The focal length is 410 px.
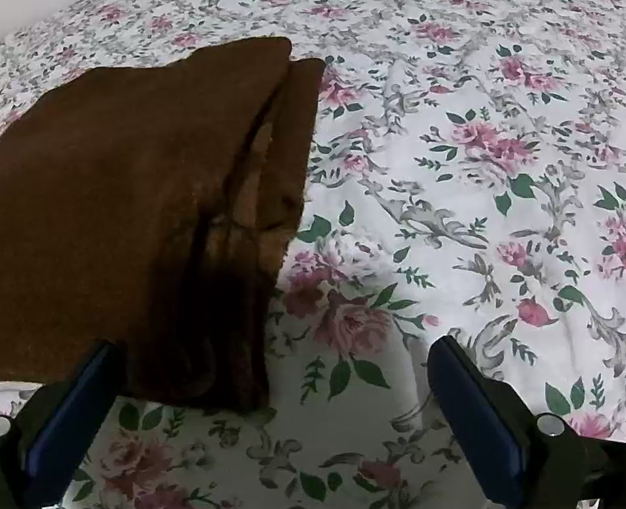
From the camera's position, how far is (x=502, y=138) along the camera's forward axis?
0.574ft

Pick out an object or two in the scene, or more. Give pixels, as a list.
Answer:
- cloth [117, 214]

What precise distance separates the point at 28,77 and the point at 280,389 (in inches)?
20.88

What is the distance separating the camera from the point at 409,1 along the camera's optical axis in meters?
0.324

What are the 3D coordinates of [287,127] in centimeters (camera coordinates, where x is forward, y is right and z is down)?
(18.1, -1.1, -5.9)

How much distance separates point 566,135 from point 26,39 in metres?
0.823

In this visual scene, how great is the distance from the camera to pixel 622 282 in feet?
0.386

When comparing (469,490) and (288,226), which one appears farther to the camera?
(288,226)

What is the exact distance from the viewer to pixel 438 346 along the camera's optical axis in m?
0.105

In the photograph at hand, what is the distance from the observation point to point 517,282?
0.125 m

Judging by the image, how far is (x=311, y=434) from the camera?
105 mm

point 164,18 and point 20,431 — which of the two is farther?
point 164,18

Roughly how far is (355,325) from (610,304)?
9.2 cm

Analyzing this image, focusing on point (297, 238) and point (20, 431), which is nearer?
point (20, 431)

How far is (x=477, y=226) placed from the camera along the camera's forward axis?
0.144m

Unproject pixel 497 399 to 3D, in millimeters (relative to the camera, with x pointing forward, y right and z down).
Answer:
(82, 42, 33)

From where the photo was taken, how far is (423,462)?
9.6cm

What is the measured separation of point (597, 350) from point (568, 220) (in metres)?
0.056
